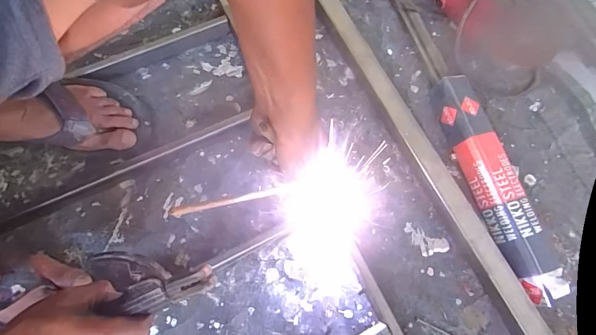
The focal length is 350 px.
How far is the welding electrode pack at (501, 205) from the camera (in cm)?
51.6
